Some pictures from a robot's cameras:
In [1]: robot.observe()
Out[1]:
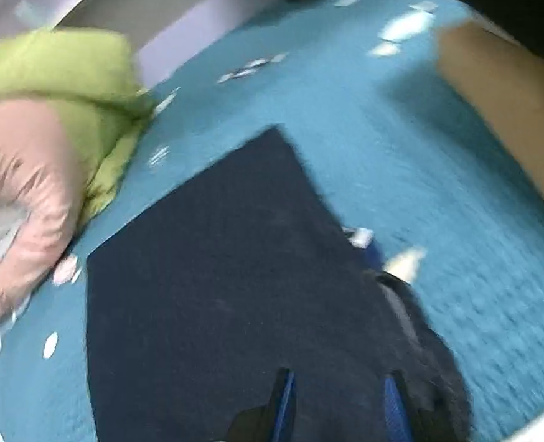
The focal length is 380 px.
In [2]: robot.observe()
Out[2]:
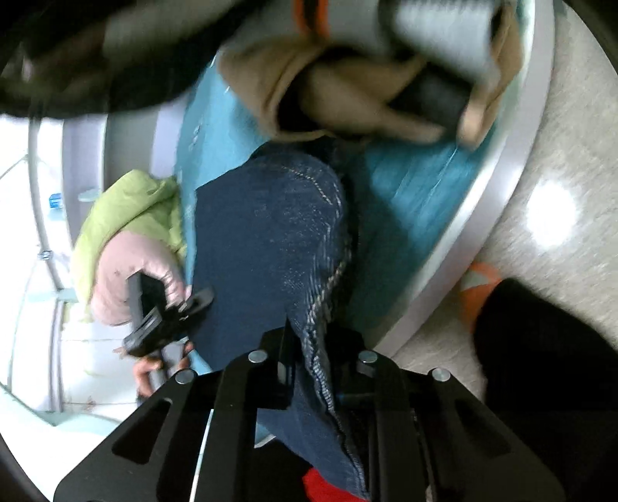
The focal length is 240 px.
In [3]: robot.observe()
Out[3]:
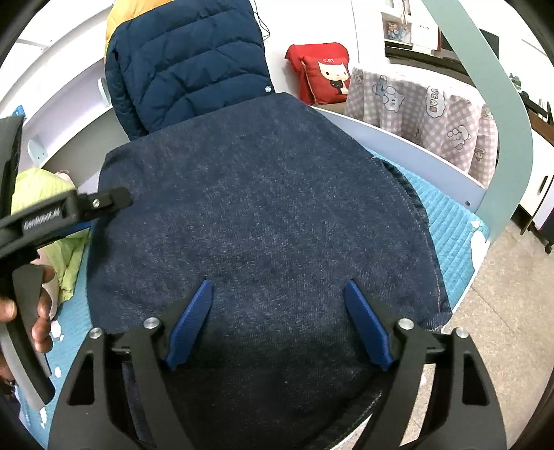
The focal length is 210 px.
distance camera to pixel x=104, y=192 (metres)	0.121
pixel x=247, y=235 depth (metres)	0.124
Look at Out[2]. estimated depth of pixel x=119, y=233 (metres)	0.664
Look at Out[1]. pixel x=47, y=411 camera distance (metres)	0.444
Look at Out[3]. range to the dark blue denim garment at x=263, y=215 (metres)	0.132
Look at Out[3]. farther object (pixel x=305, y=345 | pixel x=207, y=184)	pixel x=207, y=184
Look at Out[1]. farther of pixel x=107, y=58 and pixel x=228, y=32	pixel x=228, y=32
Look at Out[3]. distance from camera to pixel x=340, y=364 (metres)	0.081
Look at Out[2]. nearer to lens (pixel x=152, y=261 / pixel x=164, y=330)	pixel x=164, y=330
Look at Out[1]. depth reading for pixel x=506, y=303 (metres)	0.219
